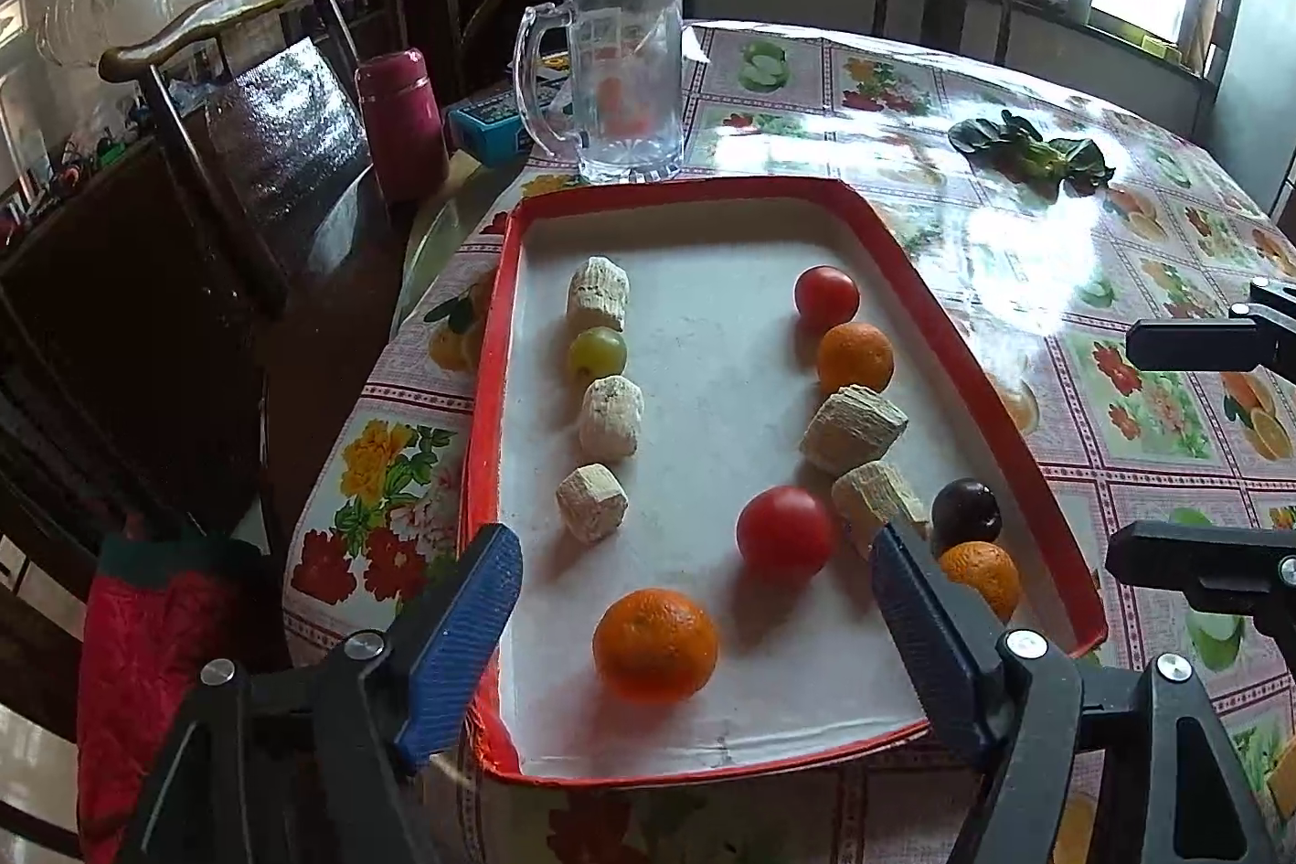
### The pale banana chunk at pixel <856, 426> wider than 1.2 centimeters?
yes

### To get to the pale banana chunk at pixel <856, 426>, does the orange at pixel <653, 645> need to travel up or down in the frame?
up

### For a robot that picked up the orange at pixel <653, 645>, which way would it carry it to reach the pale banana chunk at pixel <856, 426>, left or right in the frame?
right

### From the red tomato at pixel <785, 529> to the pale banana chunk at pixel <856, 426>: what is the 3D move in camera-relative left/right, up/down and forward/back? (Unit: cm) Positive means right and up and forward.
(3.0, 3.1, 2.5)

